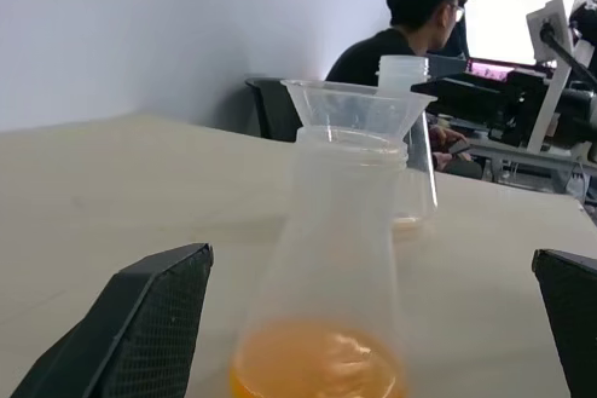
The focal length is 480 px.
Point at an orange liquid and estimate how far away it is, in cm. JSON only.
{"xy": [318, 385], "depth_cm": 22.8}
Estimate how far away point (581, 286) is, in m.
0.08
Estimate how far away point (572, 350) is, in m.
0.09
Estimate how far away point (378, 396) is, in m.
0.23
